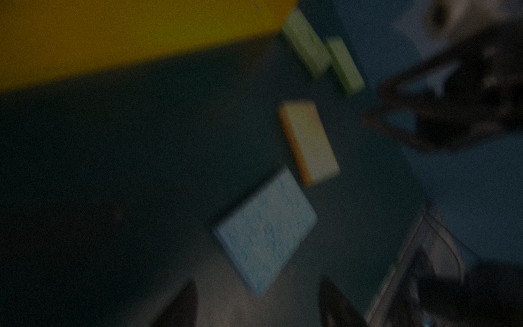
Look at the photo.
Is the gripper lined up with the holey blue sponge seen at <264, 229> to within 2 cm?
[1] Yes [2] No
[2] No
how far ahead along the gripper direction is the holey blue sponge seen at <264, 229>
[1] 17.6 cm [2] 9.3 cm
[2] 9.3 cm
